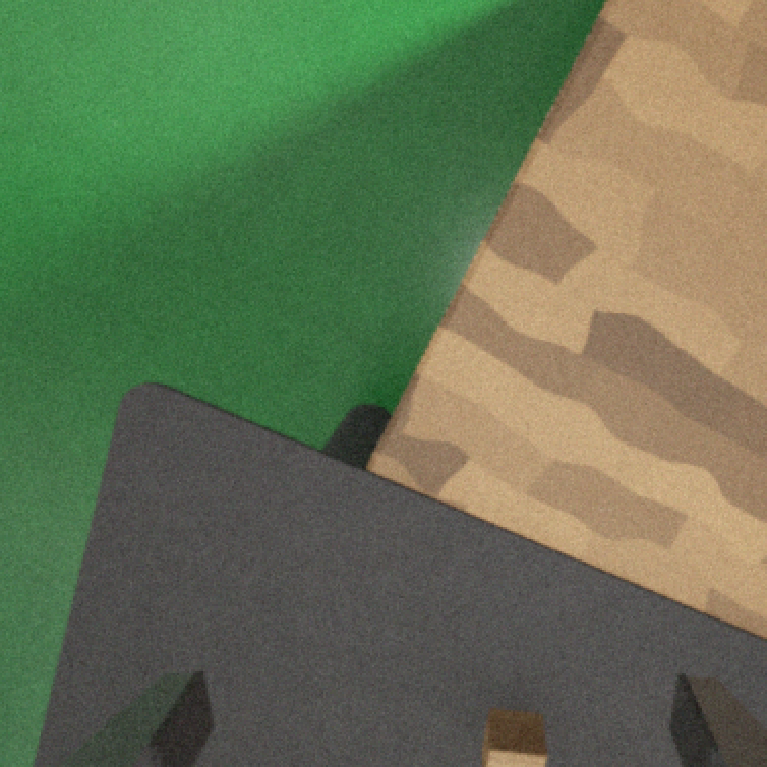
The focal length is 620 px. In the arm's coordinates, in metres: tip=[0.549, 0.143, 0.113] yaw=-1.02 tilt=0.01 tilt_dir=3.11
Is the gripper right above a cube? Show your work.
Cube: at (513, 751)
Where the gripper would land: (455, 548)
Error right in the picture ~ 0.020 m
Error up in the picture ~ -0.072 m
Picture right, in the arm's axes = (cos(yaw), sin(yaw)) = (cos(-1.02), sin(-1.02)) = (0.523, -0.852)
Picture up, in the arm's axes = (-sin(yaw), cos(yaw)) = (0.852, 0.523)
Move = error right * picture right + error up * picture up = 0.020 * (0.523, -0.852) + (-0.072) * (0.852, 0.523) = (-0.051, -0.055) m
Target = tip + move = (0.549, 0.143) + (-0.051, -0.055) = (0.498, 0.088) m
Length of the move = sqrt((-0.051)**2 + (-0.055)**2) = 0.075 m
Lined up (within 0.02 m)? 0.075 >= 0.02, so no
